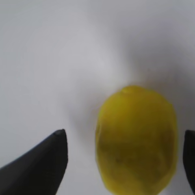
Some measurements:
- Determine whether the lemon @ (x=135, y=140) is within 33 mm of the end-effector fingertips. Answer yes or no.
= yes
